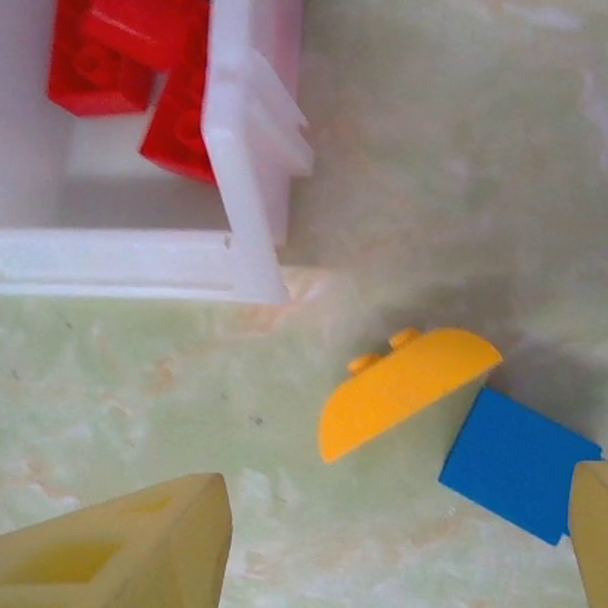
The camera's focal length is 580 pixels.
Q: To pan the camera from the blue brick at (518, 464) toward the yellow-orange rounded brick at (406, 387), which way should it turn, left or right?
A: Left.
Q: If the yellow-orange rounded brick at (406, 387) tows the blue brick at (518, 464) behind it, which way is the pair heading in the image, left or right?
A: Left.
